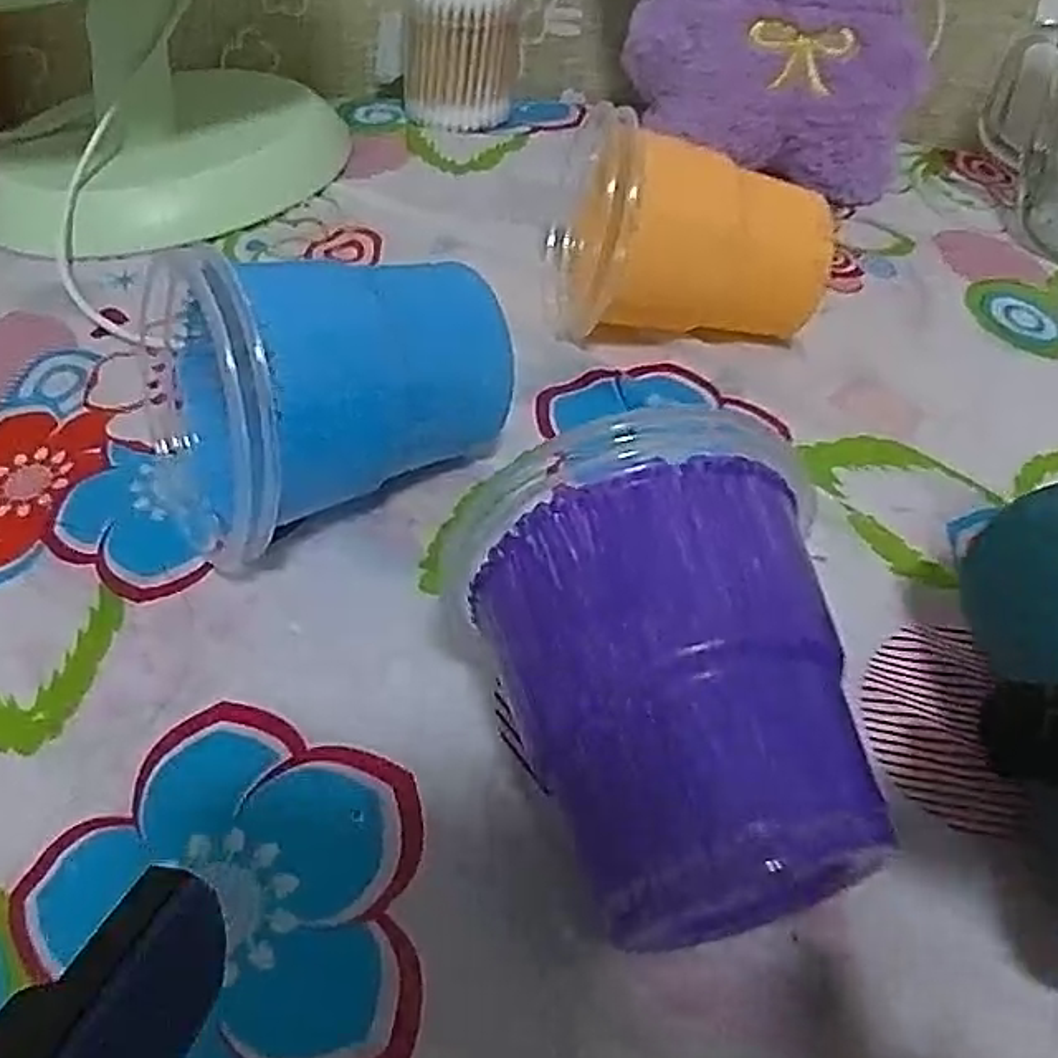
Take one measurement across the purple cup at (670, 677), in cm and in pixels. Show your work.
Physical span ~ 5.9 cm
Endpoints: (524, 744), (826, 606)
Span in pixels = sqrt((826 - 524)**2 + (744 - 606)**2) = 332 px
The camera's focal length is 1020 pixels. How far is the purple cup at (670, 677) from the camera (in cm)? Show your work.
Depth = focal length * physical span / span in pixels = 1020 * 5.9 / 332 = 18.1 cm
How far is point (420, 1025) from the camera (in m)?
0.173
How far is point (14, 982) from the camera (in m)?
0.161
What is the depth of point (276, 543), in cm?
25.1
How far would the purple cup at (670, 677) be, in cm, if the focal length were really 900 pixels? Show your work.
Depth = focal length * physical span / span in pixels = 900 * 5.9 / 332 = 16.0 cm
